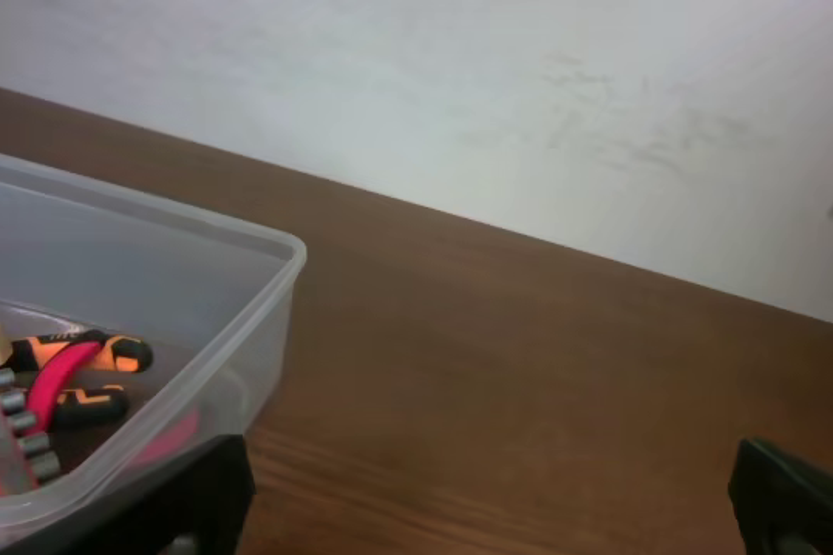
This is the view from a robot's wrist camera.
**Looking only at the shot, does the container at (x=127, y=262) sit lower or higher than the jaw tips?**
Higher.

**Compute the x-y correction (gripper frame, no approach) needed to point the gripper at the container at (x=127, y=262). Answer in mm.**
Left: 217 mm, then down: 45 mm.

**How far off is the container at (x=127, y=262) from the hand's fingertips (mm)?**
~300 mm.

